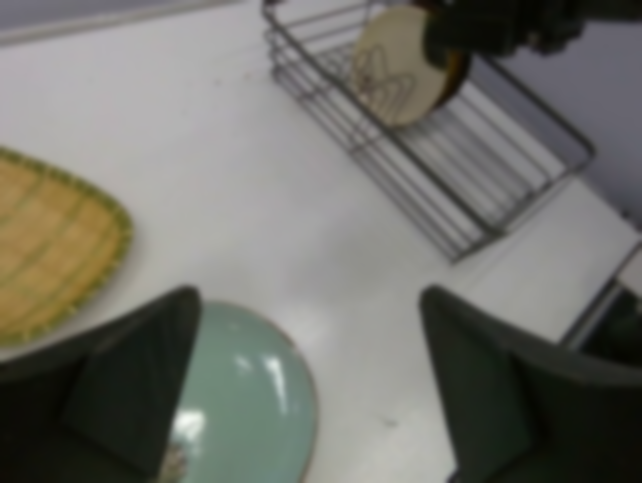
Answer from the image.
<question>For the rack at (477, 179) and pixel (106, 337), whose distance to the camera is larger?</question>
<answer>The rack at (477, 179).</answer>
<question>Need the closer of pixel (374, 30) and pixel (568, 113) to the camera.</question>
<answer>Pixel (374, 30).</answer>
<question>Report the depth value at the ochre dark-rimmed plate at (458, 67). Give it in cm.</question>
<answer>Approx. 52.8cm.</answer>
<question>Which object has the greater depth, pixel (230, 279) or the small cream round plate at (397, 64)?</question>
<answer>The small cream round plate at (397, 64).</answer>
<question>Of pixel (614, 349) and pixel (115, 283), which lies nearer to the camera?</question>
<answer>Pixel (115, 283).</answer>
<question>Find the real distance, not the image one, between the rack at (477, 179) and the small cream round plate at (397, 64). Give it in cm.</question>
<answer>Approx. 20.2cm.</answer>
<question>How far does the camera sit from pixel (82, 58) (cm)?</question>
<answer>Approx. 52.3cm.</answer>
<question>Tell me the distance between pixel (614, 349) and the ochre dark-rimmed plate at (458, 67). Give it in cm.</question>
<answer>Approx. 40.1cm.</answer>
